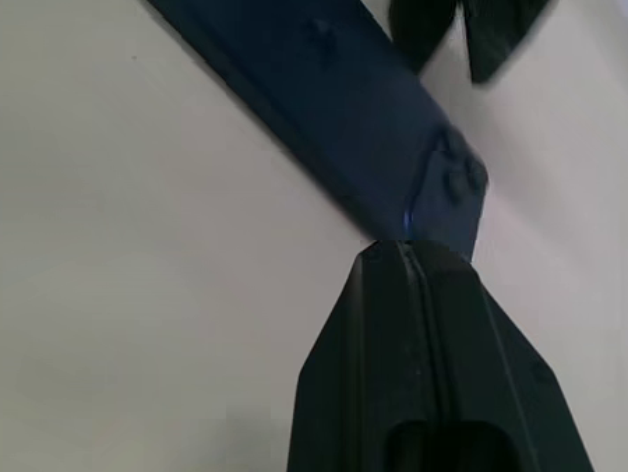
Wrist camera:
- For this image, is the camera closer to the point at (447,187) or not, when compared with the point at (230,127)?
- No.
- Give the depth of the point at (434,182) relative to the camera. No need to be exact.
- Approx. 0.20 metres.
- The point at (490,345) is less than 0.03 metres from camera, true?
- No.
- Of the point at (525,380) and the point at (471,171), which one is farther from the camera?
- The point at (471,171).
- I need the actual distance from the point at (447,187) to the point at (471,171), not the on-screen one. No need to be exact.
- Approx. 0.02 metres.
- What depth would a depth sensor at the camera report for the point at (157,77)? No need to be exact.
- Approx. 0.14 metres.
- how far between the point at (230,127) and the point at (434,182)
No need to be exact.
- Approx. 0.08 metres.
